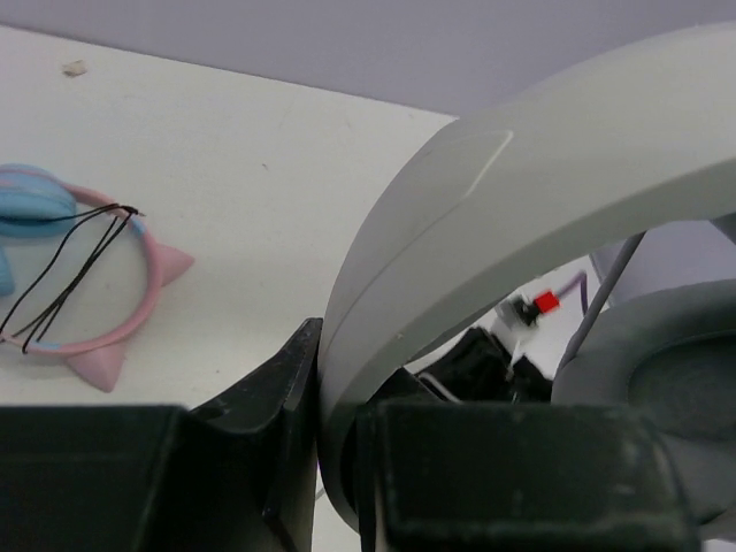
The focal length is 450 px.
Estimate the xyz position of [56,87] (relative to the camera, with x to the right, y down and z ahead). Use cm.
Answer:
(-37.7, -24.0, 55.6)

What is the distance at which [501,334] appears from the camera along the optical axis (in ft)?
1.461

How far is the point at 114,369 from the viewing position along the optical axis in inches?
17.64

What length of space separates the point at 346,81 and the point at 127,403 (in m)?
0.571

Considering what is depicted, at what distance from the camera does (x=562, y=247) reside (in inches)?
2.46

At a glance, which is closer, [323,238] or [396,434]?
[396,434]

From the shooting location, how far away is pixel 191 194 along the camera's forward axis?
57.0cm

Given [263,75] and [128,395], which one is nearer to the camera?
[128,395]

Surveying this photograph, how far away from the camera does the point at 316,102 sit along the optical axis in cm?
71.9

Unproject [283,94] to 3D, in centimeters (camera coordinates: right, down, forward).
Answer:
(-11.8, -28.8, 69.9)

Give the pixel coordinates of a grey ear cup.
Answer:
[656,368]

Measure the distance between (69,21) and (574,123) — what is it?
2.352 ft

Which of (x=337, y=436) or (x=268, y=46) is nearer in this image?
(x=337, y=436)

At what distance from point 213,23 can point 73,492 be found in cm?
70.5

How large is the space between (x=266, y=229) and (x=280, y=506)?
0.544m

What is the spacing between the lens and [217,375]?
1.623 ft

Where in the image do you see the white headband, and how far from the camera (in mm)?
(483, 219), 71 mm

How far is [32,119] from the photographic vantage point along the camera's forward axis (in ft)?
1.735

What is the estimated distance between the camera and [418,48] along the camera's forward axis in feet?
2.290
